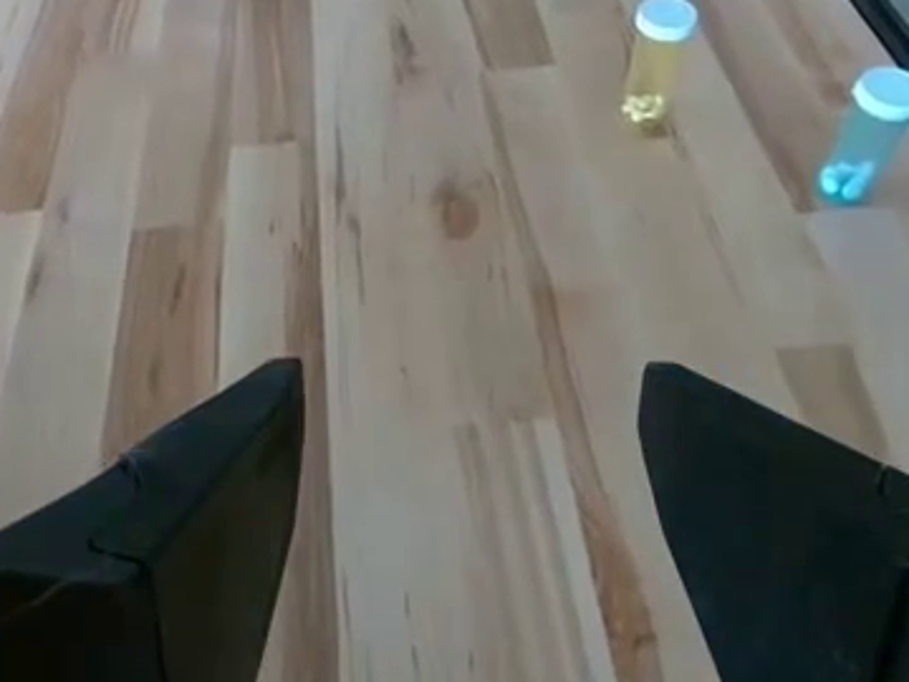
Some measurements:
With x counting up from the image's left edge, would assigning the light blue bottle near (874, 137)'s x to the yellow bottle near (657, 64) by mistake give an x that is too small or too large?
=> Too large
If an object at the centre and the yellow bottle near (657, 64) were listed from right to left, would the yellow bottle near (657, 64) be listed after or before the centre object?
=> Before
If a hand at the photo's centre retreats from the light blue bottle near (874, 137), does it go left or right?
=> Left
